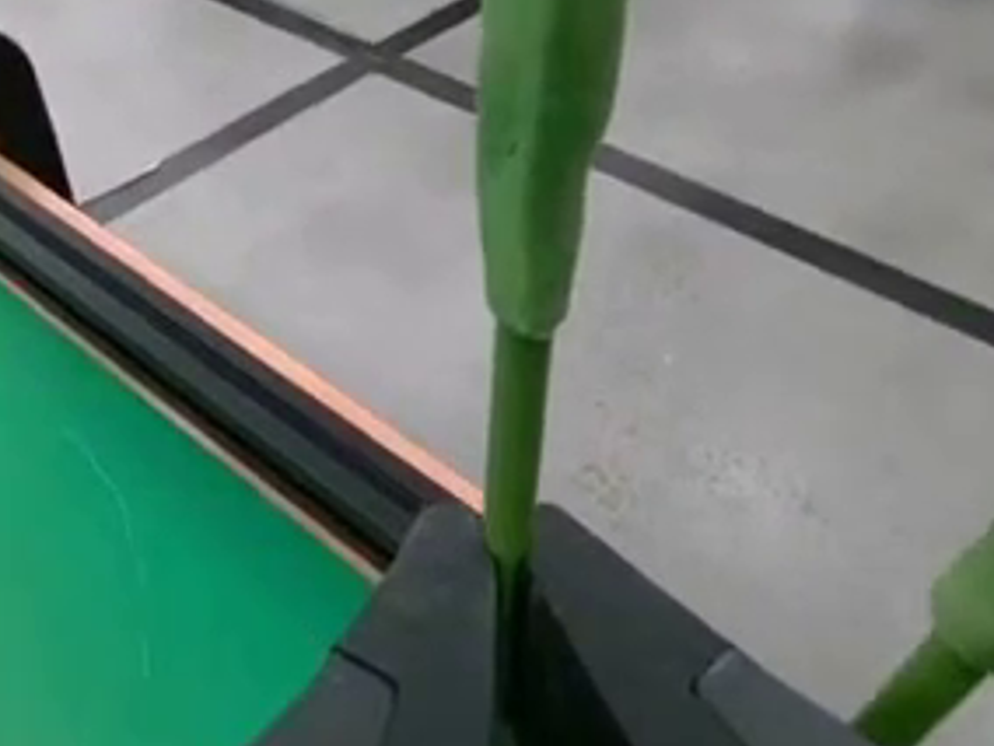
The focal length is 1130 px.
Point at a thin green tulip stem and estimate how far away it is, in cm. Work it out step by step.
Position in the image: (523, 355)
Endpoints: (505, 596), (524, 338)
Size in the image = sqrt((524 - 505)^2 + (596 - 338)^2) = 259 px
True size: about 2.1 cm
Distance from the camera = focal length * true size / size in the image = 1130 * 2.1 / 259 = 9.2 cm
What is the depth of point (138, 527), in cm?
30.4
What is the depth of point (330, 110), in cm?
197.0
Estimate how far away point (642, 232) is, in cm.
168.1
